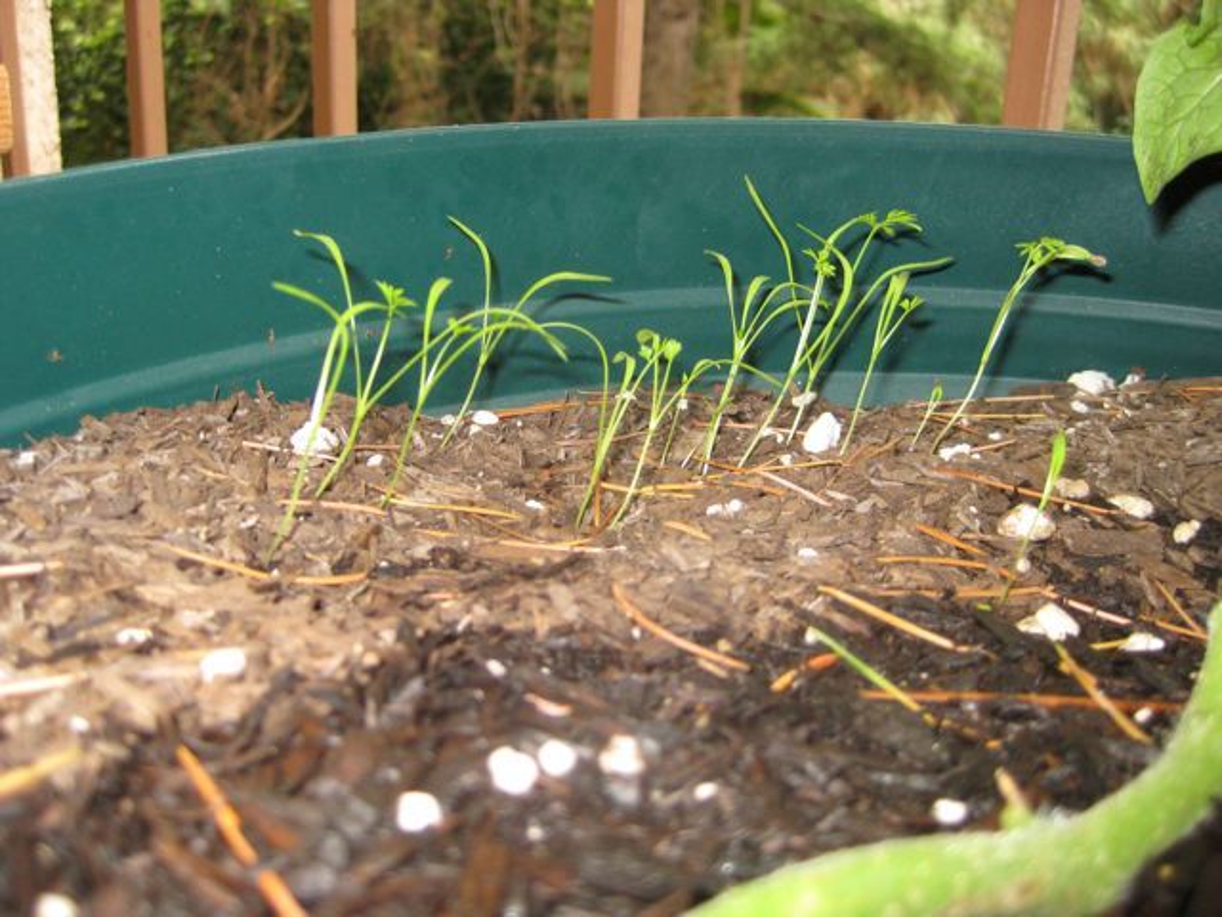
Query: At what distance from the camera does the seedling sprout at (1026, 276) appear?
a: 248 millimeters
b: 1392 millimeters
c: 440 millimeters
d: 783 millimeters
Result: c
